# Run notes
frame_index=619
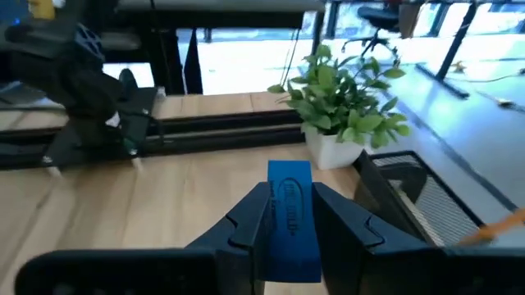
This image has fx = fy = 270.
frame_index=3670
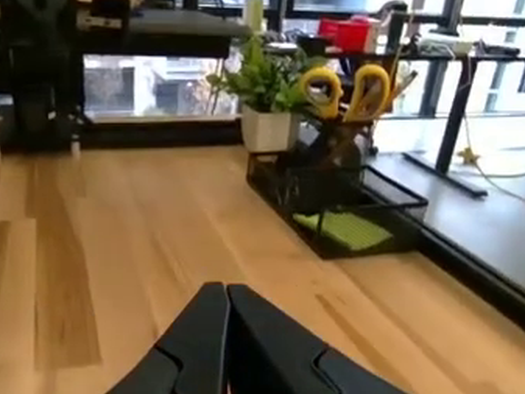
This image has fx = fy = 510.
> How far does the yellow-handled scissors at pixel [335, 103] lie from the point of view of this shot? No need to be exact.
563 mm
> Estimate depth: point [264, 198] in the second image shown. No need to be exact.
609 mm
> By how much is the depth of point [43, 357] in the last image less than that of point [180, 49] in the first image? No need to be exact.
345 mm
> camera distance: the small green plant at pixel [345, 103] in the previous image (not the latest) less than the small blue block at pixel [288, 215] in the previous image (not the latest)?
nope
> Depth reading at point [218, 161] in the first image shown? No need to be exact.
390 mm
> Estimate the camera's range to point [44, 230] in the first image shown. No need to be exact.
292 mm
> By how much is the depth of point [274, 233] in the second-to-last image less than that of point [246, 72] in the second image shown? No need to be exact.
597 mm
